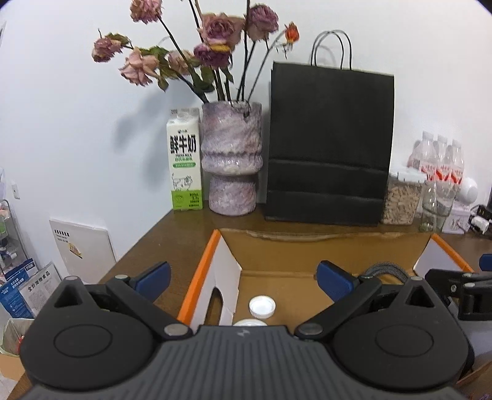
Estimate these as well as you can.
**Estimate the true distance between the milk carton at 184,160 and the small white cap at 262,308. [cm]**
I get 36.4cm.

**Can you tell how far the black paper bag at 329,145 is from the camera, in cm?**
The depth is 42.0cm.

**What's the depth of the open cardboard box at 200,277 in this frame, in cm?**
20.4cm or so.

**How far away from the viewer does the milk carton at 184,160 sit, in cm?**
Depth: 49.3cm.

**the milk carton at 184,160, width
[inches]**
That'd be about 2.8in.

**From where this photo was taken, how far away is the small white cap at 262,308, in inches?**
The depth is 9.6in.

